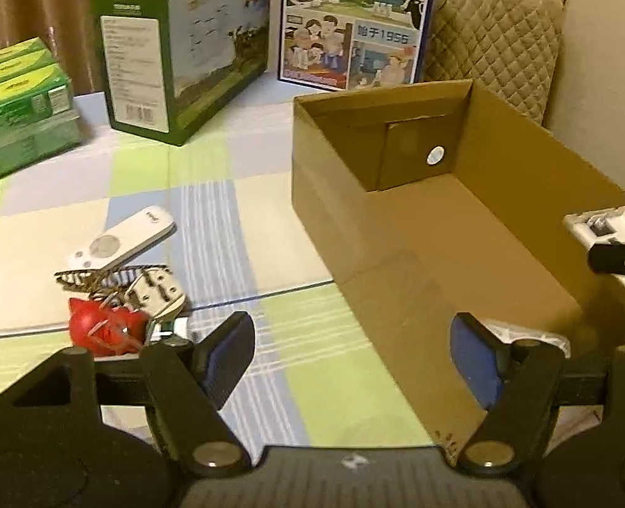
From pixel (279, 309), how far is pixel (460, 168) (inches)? 11.3in
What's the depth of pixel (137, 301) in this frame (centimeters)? 36.6cm
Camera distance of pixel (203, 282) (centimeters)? 41.7cm
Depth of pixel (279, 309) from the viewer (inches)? 15.8in
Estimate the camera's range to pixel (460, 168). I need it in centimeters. 53.2cm
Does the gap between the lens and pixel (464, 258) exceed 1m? nope
